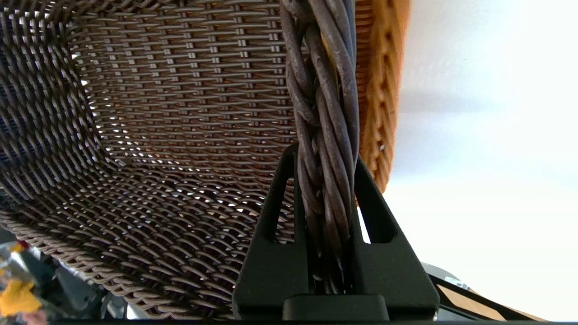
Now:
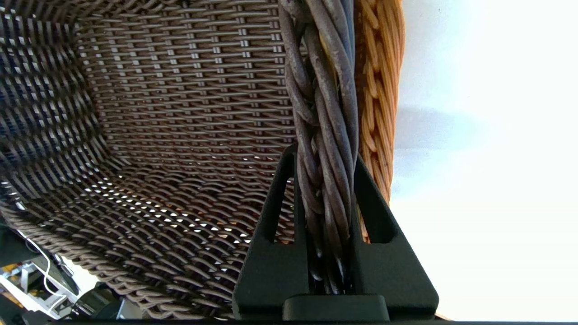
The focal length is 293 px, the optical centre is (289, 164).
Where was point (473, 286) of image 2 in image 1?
[465, 242]
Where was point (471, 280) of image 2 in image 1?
[463, 236]
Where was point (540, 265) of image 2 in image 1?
[523, 219]
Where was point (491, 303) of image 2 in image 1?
[480, 256]
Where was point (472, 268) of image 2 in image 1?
[464, 225]
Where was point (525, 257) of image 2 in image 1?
[511, 212]
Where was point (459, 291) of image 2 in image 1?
[453, 247]
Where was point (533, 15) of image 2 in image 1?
out of view
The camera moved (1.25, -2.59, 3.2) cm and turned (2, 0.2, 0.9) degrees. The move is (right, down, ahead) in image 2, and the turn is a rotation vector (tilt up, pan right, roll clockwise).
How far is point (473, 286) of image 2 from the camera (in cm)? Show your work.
Match in image 1: (465, 242)
Lens distortion: small
With the camera's turn undone = (465, 242) rotated by (-2, -0.2, -0.9) degrees = (467, 250)
Shift in y = 250 - 286 = -36 px
Pixels from centre = 250 - 164 = 86 px
Depth = (focal length * move down - pixels from centre * move ahead) / shift = (293 * (-2.59) - 86 * 3.2) / (-36) = (-758.87 - 275.2) / (-36) = -1034.07 / (-36) = 28.7 cm
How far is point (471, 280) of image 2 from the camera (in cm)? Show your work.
Match in image 1: (463, 236)
Lens distortion: small
With the camera's turn undone = (463, 236) rotated by (-2, -0.2, -0.9) degrees = (464, 244)
Shift in y = 244 - 280 = -36 px
Pixels from centre = 244 - 164 = 80 px
Depth = (focal length * move down - pixels from centre * move ahead) / shift = (293 * (-2.59) - 80 * 3.2) / (-36) = (-758.87 - 256) / (-36) = -1014.87 / (-36) = 28.2 cm
